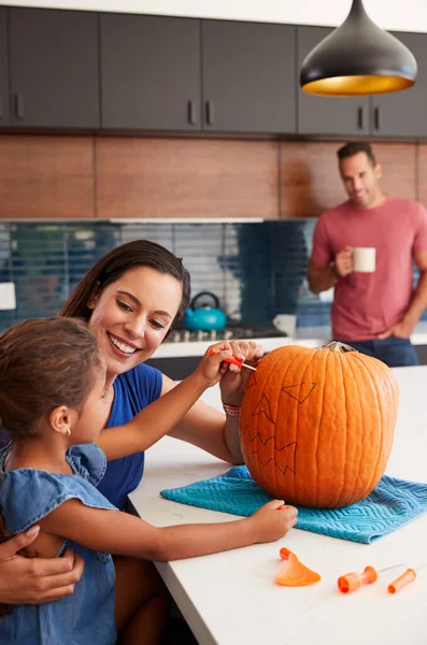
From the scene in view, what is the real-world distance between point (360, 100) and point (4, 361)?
3.42 metres

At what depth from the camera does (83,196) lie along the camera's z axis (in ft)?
12.9

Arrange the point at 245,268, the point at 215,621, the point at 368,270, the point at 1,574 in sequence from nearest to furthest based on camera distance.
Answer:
1. the point at 215,621
2. the point at 1,574
3. the point at 368,270
4. the point at 245,268

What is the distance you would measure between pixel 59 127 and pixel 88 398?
2.80 metres

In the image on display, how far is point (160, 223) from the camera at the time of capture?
4.34m

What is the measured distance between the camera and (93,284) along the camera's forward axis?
1.62 metres

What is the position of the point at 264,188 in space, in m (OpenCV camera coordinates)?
(0.26, -0.70, 4.21)

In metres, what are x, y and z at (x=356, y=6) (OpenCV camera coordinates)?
(0.40, -0.88, 2.26)

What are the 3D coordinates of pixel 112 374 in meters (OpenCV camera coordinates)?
(-0.19, 0.10, 1.52)

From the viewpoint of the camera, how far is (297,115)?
4.11 meters

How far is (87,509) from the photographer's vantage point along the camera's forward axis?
1.16 meters

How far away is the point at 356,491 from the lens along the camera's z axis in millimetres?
1307

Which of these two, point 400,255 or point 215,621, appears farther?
point 400,255

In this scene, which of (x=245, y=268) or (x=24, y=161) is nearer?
(x=24, y=161)

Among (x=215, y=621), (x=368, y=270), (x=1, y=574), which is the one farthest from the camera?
(x=368, y=270)

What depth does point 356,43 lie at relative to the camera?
2146 mm

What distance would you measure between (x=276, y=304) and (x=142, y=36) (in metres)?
1.64

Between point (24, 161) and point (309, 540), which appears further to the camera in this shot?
point (24, 161)

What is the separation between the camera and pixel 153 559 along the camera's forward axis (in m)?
1.16

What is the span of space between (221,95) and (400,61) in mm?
1937

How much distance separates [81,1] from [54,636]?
3287 millimetres

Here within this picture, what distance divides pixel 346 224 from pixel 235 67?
38.1 inches

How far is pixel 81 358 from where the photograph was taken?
3.99ft
